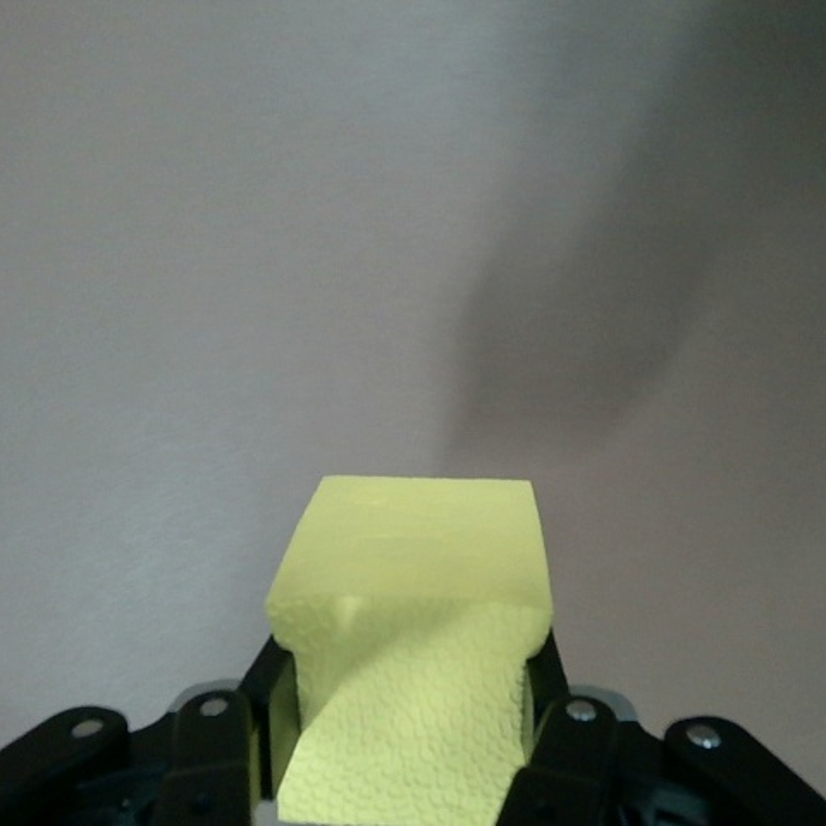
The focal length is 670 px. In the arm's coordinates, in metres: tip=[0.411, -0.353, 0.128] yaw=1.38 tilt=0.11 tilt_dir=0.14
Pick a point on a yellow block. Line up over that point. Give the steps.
Yellow block: pixel (410, 610)
Going straight down, the gripper lands at: (414, 672)
Error right in the picture: about 0.001 m
Error up in the picture: about 0.029 m
Picture right, in the arm's axes = (cos(yaw), sin(yaw)) = (cos(1.38), sin(1.38)) = (0.190, 0.982)
Picture up, in the arm's axes = (-sin(yaw), cos(yaw)) = (-0.982, 0.190)
Move = error right * picture right + error up * picture up = 0.001 * (0.190, 0.982) + 0.029 * (-0.982, 0.190) = (-0.028, 0.006) m
Goal = tip + move = (0.411, -0.353) + (-0.028, 0.006) = (0.383, -0.347) m
Length of the move = sqrt((-0.028)^2 + 0.006^2) = 0.029 m
Lined up to begin with (within 0.02 m)? 0.029 >= 0.02, so no
